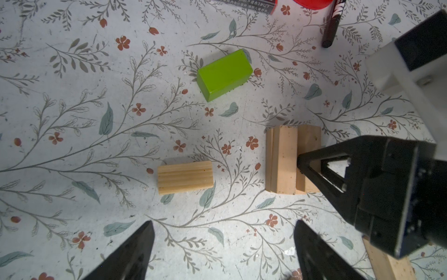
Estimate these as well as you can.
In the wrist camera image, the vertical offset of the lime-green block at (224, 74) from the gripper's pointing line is 0.070 m up.
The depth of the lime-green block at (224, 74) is 0.181 m.
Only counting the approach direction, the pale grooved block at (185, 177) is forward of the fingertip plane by 0.079 m.
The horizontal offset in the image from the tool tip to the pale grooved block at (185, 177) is 0.041 m to the left.
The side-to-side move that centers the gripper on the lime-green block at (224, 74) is 0.003 m to the right.
